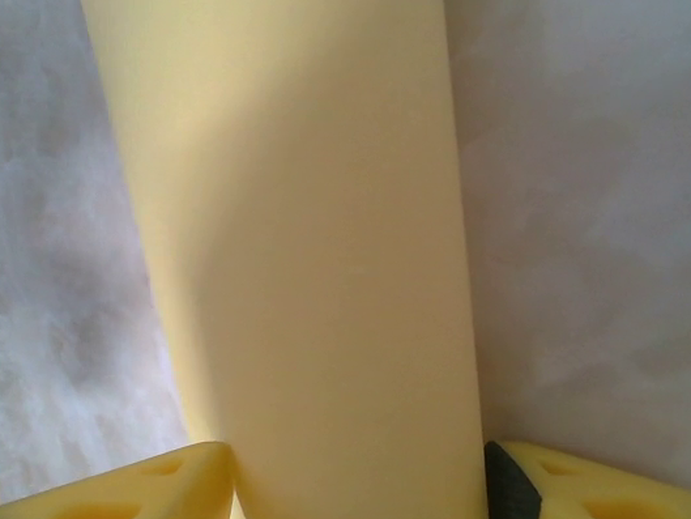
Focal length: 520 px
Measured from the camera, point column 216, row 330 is 90 millimetres away.
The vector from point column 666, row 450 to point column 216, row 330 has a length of 75 millimetres.
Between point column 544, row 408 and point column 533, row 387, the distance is 4 millimetres.
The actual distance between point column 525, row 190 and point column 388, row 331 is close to 31 millimetres.
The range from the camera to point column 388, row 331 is 79 millimetres.
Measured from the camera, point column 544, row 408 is 86 millimetres away.
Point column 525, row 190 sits 82 millimetres from the camera.
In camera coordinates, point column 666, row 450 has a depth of 75 millimetres.
